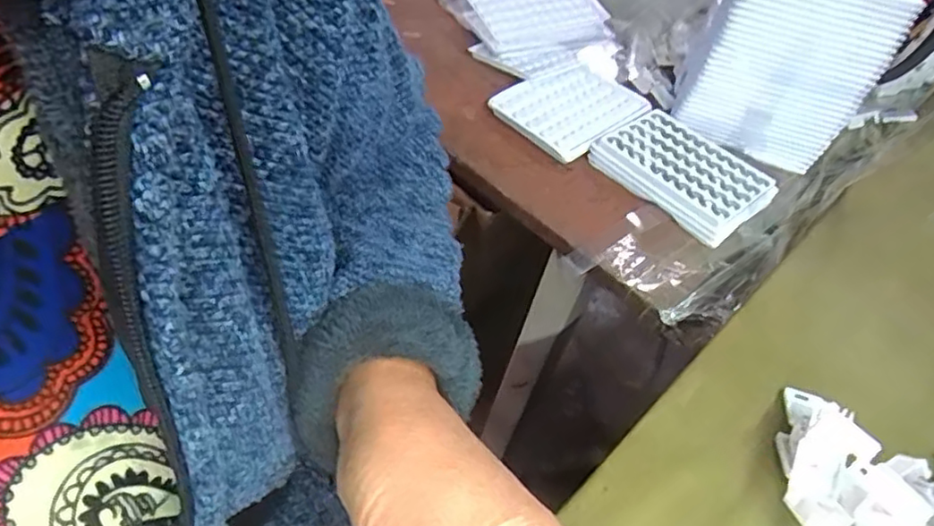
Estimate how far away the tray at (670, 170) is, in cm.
51.0
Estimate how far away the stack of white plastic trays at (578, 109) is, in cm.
55.9
